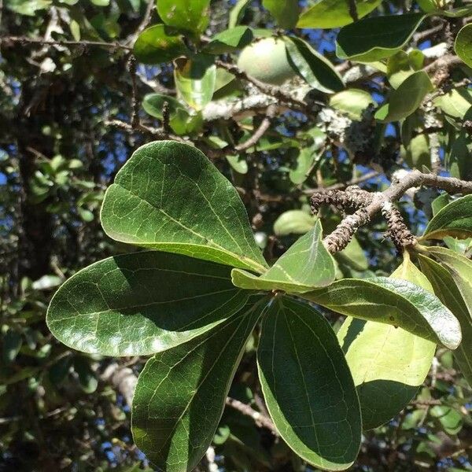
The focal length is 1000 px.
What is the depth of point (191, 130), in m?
0.588
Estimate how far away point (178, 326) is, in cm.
39.3
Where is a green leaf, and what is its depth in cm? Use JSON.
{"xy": [141, 303], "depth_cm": 39.5}
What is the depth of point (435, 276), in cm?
41.2
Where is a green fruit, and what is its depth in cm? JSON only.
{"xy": [267, 61], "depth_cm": 60.4}
